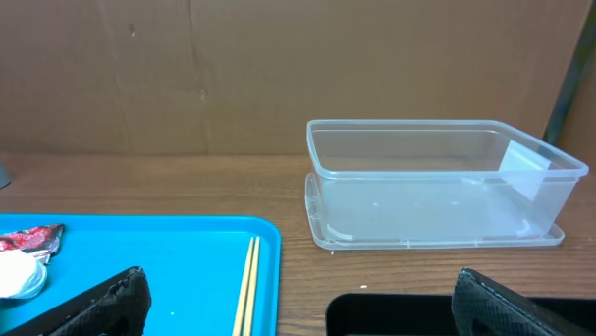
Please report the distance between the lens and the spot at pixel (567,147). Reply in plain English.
63.4 centimeters.
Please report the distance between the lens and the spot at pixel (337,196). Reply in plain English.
36.0 centimeters.
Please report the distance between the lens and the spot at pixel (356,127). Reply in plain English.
49.0 centimeters.
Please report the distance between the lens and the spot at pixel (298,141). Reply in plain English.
63.2 centimeters.
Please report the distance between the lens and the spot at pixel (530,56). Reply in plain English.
56.7 centimeters.
